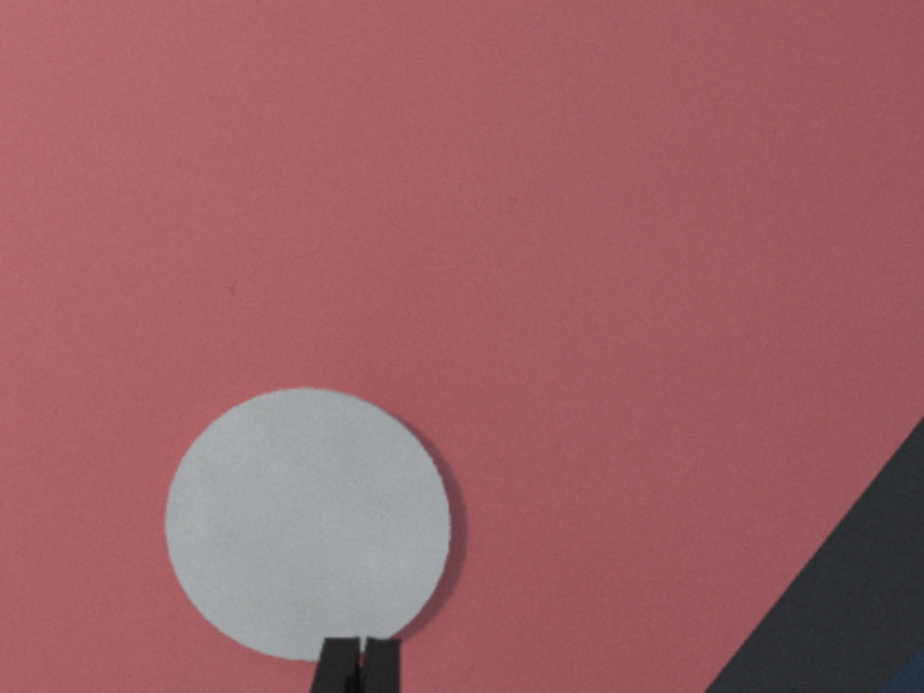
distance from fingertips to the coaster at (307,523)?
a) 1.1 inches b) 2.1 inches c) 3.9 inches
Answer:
c
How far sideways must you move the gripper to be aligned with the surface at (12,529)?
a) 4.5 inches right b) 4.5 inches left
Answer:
b
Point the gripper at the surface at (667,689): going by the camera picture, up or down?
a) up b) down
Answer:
b
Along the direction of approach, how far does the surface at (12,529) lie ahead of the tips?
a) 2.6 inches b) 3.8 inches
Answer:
b
